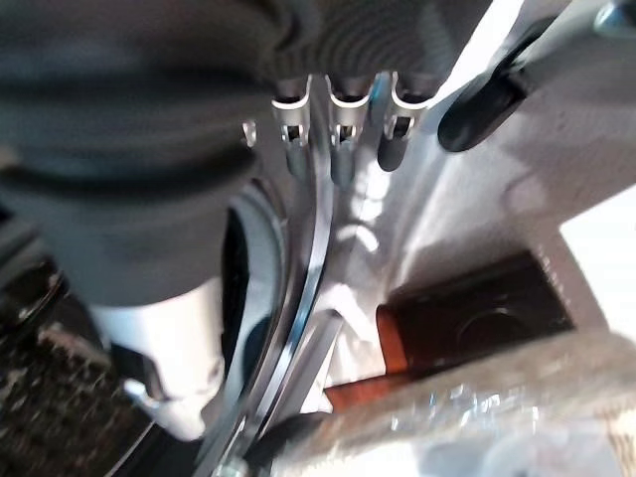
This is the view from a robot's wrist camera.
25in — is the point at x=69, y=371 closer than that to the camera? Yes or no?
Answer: yes
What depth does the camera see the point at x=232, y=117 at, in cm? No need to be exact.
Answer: 6cm
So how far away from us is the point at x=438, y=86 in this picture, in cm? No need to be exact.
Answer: 10cm
